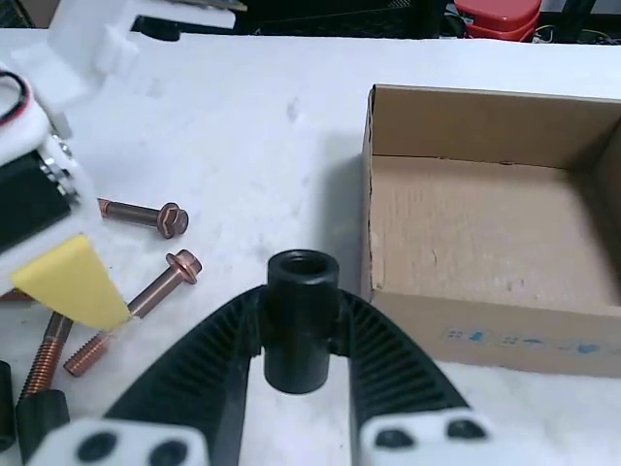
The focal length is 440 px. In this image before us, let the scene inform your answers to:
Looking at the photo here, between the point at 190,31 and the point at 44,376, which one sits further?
the point at 190,31

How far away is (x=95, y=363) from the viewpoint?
0.634 feet

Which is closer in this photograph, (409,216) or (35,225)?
(35,225)

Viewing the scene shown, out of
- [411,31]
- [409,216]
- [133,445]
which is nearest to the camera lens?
[133,445]

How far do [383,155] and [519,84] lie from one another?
0.143 metres

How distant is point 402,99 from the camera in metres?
0.252

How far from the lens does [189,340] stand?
105mm

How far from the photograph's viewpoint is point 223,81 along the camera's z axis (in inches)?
13.40

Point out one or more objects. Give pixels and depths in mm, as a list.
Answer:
- box (457, 335): 175 mm
- upright sleeve (301, 339): 119 mm

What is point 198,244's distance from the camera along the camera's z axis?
0.236 m

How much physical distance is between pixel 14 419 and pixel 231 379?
0.447 feet

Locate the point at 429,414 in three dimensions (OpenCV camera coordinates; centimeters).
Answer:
(2.1, 3.4, 8.3)

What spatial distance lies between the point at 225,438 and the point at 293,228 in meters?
0.165

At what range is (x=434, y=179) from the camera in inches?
10.54

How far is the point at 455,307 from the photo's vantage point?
16.2 cm

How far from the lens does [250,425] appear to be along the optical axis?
0.177m

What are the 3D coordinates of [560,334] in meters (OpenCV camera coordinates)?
(0.091, 0.038, 0.167)

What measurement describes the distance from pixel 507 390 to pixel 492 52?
294mm
